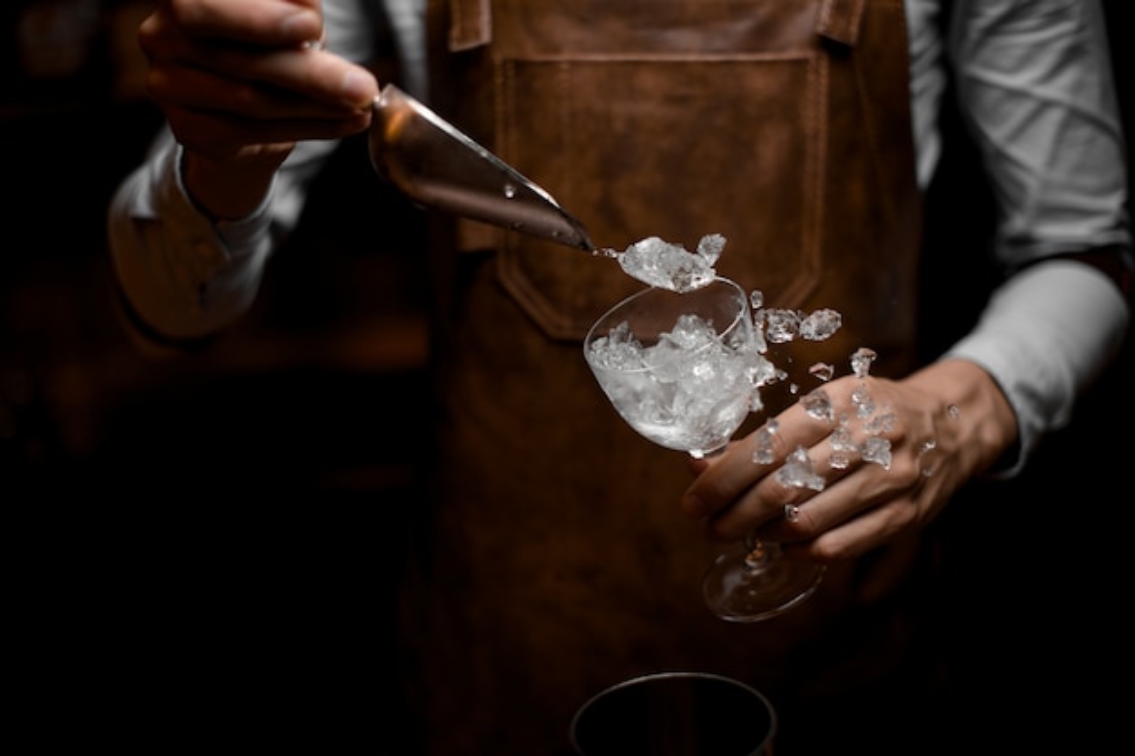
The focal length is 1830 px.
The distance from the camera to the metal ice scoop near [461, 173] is 93.8 centimeters.
